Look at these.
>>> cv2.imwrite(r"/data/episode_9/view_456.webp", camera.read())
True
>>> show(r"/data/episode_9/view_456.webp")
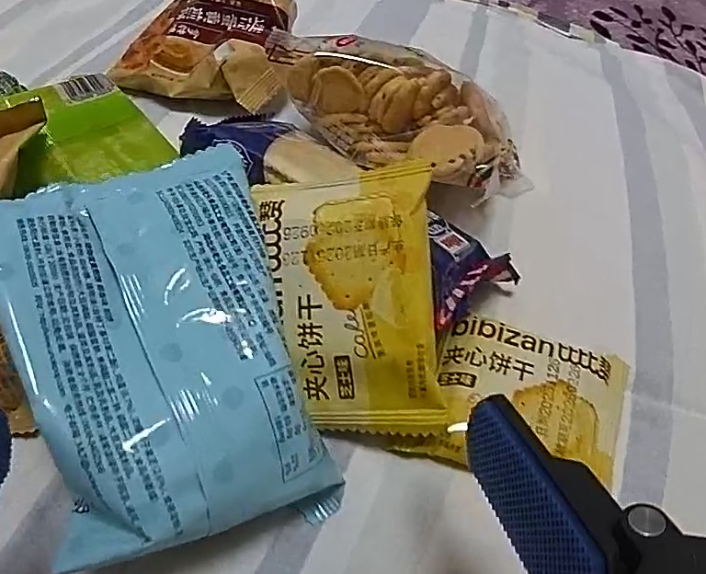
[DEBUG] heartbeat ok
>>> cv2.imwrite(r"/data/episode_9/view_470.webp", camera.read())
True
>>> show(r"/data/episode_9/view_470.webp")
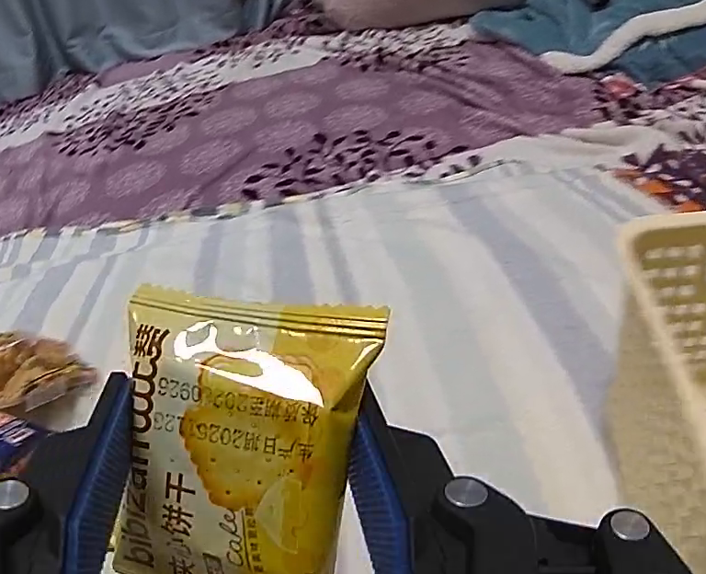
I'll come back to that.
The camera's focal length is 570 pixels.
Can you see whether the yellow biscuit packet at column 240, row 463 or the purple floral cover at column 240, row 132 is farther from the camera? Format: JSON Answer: {"value": "purple floral cover"}
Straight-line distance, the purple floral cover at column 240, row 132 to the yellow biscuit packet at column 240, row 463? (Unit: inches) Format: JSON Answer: {"value_in": 32.2}
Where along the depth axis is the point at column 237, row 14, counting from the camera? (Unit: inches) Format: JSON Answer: {"value_in": 50.3}
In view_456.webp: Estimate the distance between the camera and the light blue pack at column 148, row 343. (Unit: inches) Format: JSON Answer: {"value_in": 4.7}
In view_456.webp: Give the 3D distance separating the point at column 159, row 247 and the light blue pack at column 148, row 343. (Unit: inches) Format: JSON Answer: {"value_in": 1.0}
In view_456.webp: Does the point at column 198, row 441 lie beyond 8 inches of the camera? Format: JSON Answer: {"value": false}
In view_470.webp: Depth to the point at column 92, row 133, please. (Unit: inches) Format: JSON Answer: {"value_in": 37.1}
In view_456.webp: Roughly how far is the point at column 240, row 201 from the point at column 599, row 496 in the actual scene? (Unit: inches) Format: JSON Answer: {"value_in": 4.4}
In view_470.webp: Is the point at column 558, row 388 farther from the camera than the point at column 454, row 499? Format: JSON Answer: {"value": true}
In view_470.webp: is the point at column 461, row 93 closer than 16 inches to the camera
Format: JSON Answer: {"value": false}
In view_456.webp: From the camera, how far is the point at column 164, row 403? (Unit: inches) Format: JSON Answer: {"value_in": 4.6}
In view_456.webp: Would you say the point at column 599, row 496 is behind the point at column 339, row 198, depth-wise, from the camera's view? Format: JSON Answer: {"value": false}
